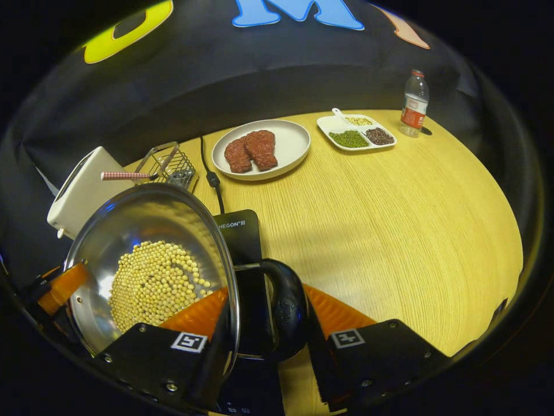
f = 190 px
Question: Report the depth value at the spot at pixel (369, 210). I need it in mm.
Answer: 255 mm.

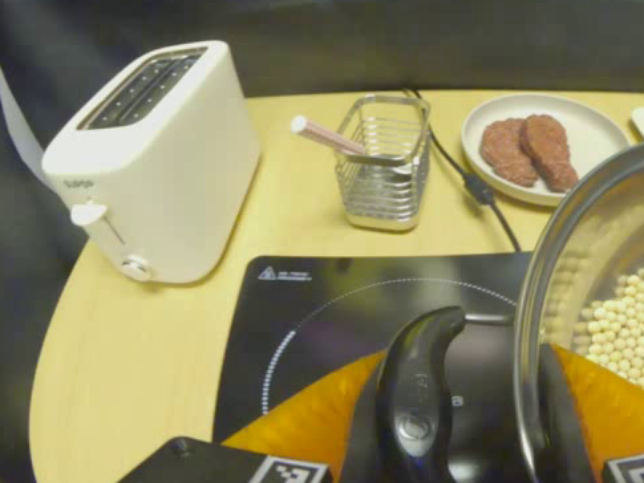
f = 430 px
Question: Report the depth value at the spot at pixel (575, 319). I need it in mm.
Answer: 182 mm.

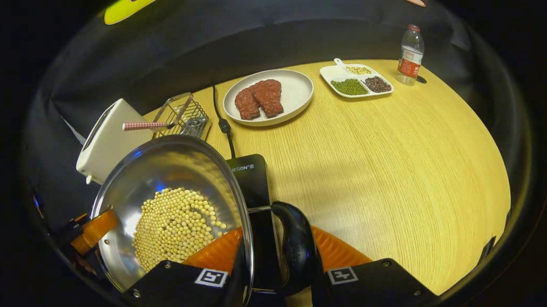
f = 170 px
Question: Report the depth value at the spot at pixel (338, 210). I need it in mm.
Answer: 207 mm.

